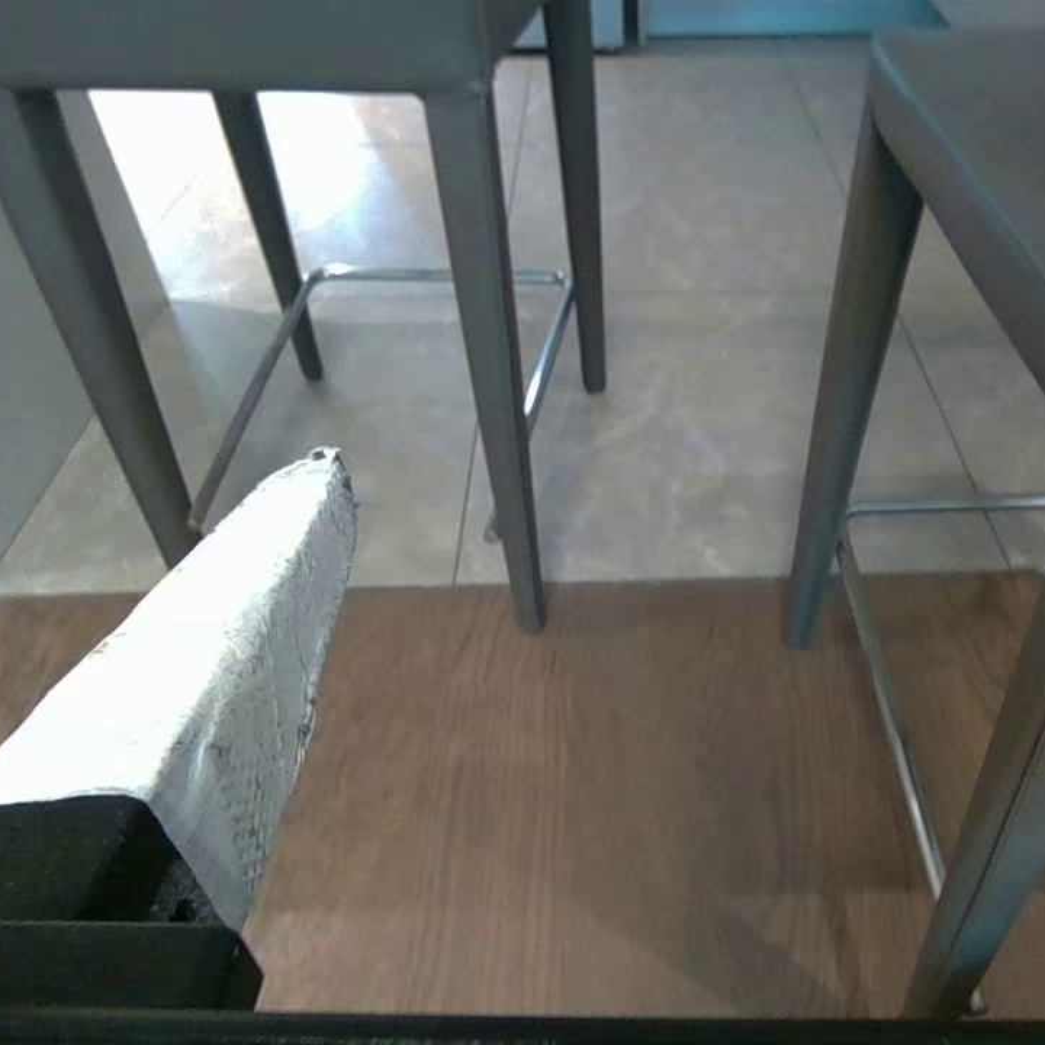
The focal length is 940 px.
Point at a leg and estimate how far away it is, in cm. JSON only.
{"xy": [15, 121], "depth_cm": 62.2}
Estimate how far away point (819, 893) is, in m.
0.76
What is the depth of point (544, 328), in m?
1.33
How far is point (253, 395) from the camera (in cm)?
97.4
